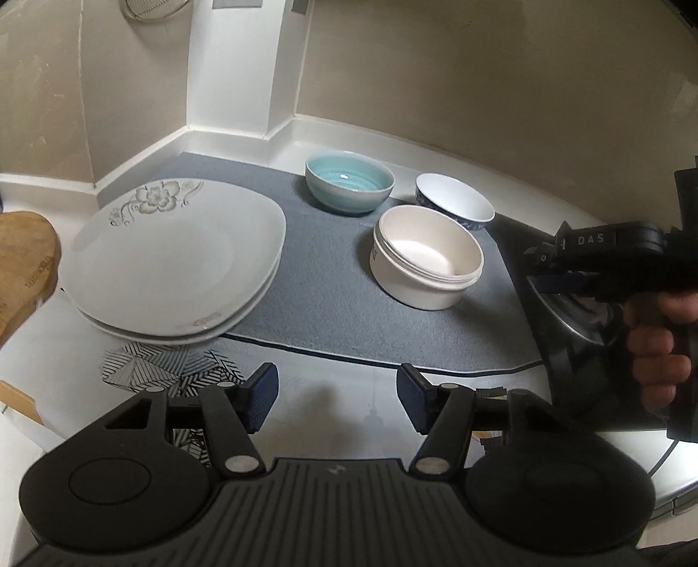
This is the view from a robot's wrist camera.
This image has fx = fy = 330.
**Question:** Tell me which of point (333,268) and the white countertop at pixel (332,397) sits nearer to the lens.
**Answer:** The white countertop at pixel (332,397)

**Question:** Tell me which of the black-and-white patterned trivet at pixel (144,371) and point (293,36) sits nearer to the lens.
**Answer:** The black-and-white patterned trivet at pixel (144,371)

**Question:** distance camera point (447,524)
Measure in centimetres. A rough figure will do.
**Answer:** 4 cm

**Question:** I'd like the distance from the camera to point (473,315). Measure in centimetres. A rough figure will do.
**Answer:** 33 cm

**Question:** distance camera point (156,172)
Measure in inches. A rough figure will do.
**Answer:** 15 in

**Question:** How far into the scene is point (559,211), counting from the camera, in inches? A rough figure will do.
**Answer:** 23 in

